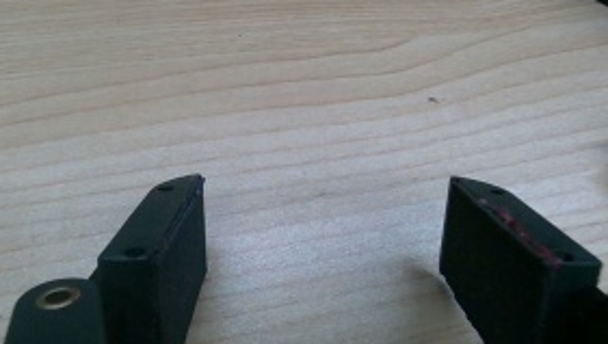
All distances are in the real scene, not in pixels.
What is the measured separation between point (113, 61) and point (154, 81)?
1.5 centimetres

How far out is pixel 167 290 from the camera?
0.069m

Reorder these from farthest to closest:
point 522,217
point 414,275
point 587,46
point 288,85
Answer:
point 587,46 > point 288,85 > point 414,275 > point 522,217

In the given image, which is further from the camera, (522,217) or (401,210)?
(401,210)

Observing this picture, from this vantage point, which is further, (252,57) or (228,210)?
(252,57)

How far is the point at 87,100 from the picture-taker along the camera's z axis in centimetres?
12.9

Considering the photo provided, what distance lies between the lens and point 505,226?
7.6 cm

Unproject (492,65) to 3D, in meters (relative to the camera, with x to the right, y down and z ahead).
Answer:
(0.058, -0.033, 0.150)

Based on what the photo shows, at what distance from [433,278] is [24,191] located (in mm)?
101

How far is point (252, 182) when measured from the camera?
12.0cm

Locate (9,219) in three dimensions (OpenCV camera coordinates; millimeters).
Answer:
(-71, 11, 108)

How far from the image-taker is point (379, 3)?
16.2cm

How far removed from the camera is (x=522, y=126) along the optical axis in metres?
0.138

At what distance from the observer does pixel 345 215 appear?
11.7cm

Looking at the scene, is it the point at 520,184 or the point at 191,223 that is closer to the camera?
the point at 191,223

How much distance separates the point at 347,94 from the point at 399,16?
0.132 feet

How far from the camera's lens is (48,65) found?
0.135 metres

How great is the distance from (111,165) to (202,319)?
4.7cm

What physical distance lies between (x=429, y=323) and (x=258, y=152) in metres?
0.059

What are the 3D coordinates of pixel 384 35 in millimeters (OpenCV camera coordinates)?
(25, -44, 153)

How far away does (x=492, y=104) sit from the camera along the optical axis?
0.141 m

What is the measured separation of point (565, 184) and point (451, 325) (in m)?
0.053

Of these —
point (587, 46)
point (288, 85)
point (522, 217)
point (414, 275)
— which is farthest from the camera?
point (587, 46)
